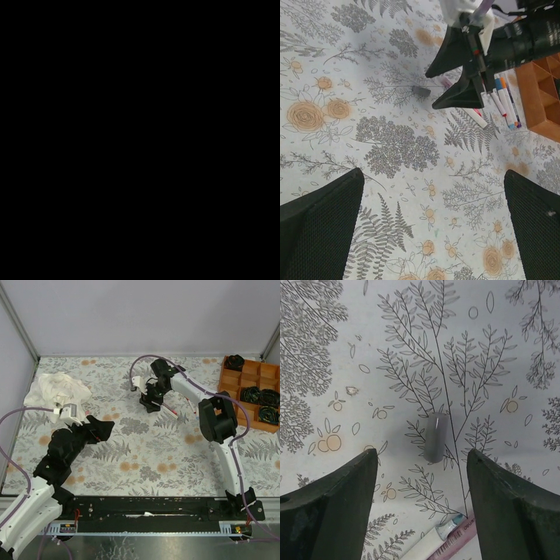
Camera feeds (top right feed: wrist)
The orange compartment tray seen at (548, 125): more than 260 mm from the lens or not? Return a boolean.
true
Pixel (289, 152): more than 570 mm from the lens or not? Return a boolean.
false
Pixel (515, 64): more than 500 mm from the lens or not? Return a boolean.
false
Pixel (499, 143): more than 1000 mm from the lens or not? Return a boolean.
false
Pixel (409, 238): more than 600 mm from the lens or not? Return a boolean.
false
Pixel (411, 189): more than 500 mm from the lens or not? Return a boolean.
false
